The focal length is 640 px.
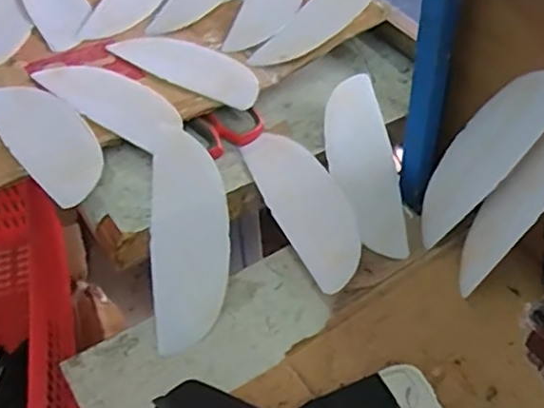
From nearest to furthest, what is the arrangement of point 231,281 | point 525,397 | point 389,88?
point 525,397, point 231,281, point 389,88

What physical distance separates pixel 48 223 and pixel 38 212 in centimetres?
1.6

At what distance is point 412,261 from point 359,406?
0.592ft

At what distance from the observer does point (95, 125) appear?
25.84 inches

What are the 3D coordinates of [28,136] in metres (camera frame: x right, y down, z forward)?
(-0.227, -0.062, 0.645)

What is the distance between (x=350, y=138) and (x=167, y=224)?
0.676 feet

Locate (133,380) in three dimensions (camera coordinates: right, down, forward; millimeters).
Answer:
(-114, 148, 546)

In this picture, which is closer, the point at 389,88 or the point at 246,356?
the point at 246,356

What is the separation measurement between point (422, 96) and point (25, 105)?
15.60 inches

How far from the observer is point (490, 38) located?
0.54 meters

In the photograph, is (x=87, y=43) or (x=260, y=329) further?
(x=87, y=43)

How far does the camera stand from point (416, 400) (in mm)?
484

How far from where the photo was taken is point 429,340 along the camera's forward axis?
1.822 feet

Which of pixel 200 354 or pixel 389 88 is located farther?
pixel 389 88

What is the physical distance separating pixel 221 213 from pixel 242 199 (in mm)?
36

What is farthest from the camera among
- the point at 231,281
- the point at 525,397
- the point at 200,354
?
the point at 231,281

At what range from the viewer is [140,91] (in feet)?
2.22

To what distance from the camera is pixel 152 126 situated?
0.64m

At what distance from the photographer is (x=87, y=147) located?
2.089 ft

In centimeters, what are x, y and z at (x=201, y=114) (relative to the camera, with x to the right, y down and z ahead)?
(-7.1, -9.0, 67.7)

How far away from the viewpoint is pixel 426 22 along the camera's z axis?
54.5 centimetres

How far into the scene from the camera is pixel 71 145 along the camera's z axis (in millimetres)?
638

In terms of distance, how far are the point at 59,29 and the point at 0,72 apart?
0.12 meters
